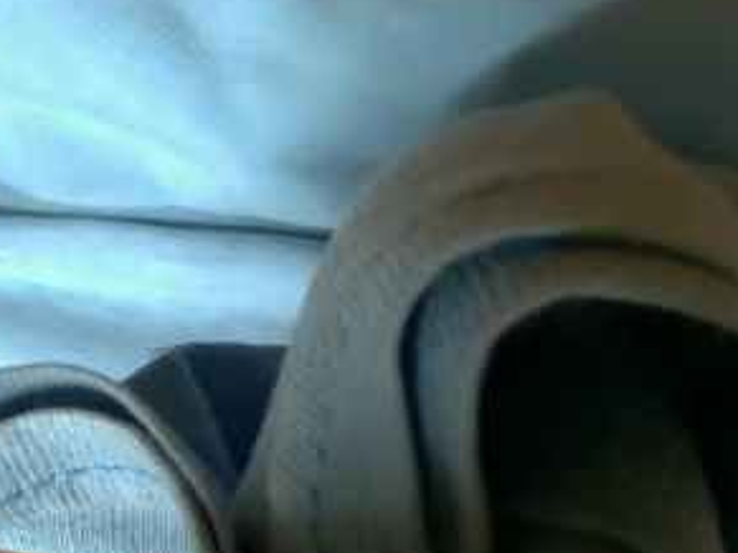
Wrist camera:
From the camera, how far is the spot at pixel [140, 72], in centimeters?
~13.1 cm

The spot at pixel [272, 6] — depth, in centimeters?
~12.2 cm

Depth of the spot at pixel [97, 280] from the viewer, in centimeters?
~16.5 cm

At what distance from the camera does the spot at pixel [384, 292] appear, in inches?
~3.0 in

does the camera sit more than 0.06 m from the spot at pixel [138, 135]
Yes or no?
Yes

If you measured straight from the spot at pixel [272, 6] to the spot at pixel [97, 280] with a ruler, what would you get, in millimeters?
~72 mm

